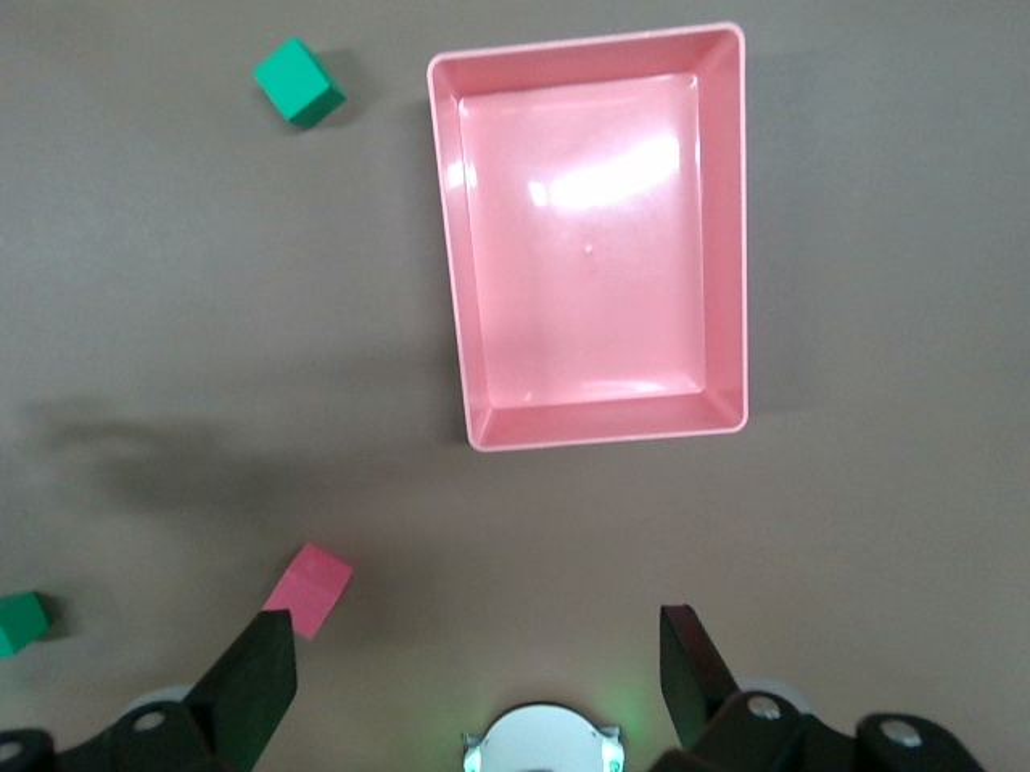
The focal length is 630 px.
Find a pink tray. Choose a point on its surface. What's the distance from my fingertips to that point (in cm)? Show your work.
Where the fingertips would meet: pixel (477, 615), depth ~ 16.4 cm
Pink tray: pixel (588, 436), depth ~ 55.0 cm
Ahead = object depth - fingertip depth = 55.0 - 16.4 = 38.6 cm
Right of the fingertips ~ 7.2 cm
Down from the fingertips ~ -1.7 cm
Total distance = sqrt(ahead**2 + right**2 + down**2) = sqrt(38.6**2 + 7.2**2 + (-1.7)**2) = 39.3 cm
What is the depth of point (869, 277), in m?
0.594
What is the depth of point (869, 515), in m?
0.653
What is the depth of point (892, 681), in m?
0.700
